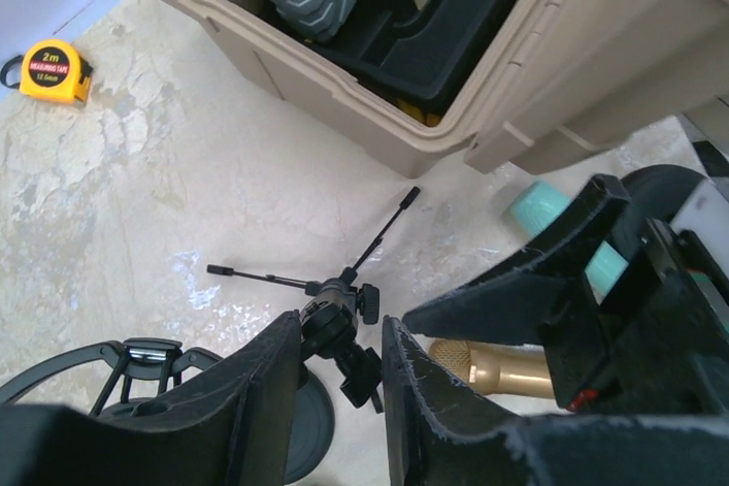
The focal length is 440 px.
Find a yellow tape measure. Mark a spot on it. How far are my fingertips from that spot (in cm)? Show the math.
Where the fingertips would meet: pixel (341, 324), depth ≈ 14.8 cm
Yellow tape measure: pixel (57, 71), depth ≈ 41.4 cm
Forward = object depth - fingertip depth = 41.4 - 14.8 = 26.6 cm
Right of the fingertips ≈ -28.4 cm
Down from the fingertips ≈ -19.4 cm
Total distance = √(forward² + right² + down²) = √(26.6² + (-28.4)² + (-19.4)²) = 43.5 cm
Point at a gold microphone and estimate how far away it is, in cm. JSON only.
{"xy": [496, 370], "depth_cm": 35.8}
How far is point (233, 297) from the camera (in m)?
0.412
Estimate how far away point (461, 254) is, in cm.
40.6
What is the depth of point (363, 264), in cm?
40.9
